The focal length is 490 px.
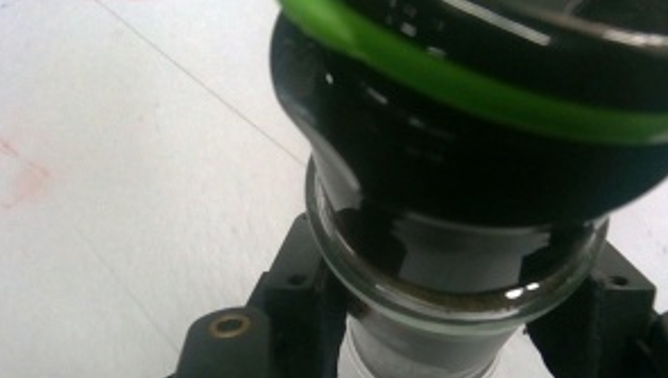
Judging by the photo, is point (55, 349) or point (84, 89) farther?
point (84, 89)

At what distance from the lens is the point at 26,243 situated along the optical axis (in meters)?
0.23

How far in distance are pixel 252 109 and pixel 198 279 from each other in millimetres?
96

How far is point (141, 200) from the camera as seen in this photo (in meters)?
0.24

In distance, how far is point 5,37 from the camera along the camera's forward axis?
1.054 ft

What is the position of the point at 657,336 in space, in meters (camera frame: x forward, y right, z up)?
(0.061, 0.044, -0.020)

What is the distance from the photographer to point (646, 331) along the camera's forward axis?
0.07m

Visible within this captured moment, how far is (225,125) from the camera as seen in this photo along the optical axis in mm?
258

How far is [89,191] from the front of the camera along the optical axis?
243mm

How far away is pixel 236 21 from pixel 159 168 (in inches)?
4.43

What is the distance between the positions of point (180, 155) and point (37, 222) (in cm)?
6.8

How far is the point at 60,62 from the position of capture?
30.3cm

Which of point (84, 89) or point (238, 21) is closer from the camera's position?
point (84, 89)

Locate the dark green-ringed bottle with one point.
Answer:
(478, 148)

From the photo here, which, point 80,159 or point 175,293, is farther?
point 80,159

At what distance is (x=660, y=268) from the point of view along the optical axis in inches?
7.23

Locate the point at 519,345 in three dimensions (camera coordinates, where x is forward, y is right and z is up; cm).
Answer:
(17.4, 6.9, -5.8)

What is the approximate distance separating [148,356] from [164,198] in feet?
0.24
